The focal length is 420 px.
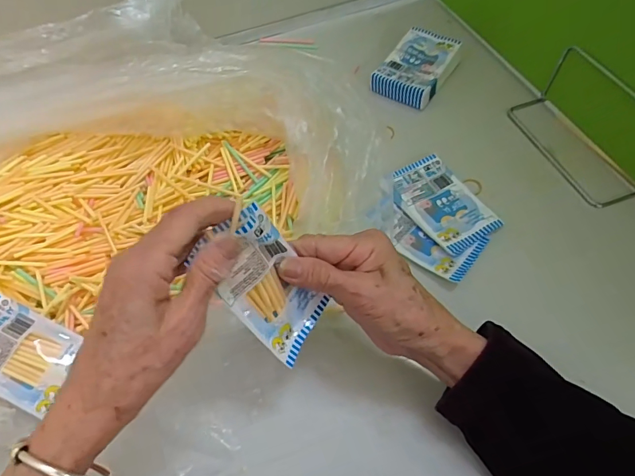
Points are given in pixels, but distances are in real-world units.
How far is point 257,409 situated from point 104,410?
0.164m

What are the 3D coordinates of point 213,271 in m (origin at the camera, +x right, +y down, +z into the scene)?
(-0.057, 0.018, 0.229)

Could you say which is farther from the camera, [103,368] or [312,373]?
[312,373]

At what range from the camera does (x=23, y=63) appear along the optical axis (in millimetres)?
399

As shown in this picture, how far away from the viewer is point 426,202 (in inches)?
17.12

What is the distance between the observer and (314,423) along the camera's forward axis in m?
0.335

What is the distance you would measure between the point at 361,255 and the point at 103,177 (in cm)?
28.7

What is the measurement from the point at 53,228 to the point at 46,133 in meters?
0.115

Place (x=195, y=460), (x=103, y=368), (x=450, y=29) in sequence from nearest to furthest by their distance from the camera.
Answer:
(x=103, y=368)
(x=195, y=460)
(x=450, y=29)

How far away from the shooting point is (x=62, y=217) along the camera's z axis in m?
0.382

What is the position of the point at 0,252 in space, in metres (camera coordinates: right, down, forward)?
(-0.286, 0.013, 0.360)

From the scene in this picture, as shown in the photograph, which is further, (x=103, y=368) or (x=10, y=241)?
(x=10, y=241)

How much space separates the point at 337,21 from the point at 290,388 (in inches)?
19.13

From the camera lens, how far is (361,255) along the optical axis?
0.286m

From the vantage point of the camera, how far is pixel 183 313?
21.5cm

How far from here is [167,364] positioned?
208mm

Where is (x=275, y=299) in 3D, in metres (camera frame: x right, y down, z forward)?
(-0.029, 0.042, 0.284)

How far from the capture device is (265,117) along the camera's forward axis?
42.3 cm

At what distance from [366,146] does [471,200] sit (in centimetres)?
12.2

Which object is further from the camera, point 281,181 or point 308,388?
point 281,181

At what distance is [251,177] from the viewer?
44.5 centimetres

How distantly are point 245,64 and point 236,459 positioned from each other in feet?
1.153

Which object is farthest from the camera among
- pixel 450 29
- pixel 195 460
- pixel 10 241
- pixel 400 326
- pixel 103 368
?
pixel 450 29
